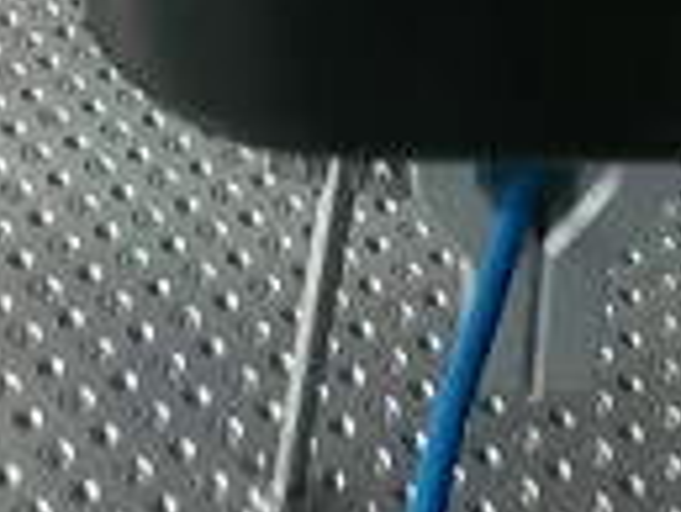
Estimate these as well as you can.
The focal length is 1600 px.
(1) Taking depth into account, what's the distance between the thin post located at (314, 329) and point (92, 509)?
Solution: It's about 0.078 metres.
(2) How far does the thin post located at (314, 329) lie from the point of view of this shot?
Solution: It's about 0.366 metres away.
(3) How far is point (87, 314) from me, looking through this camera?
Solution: Looks like 0.451 metres.
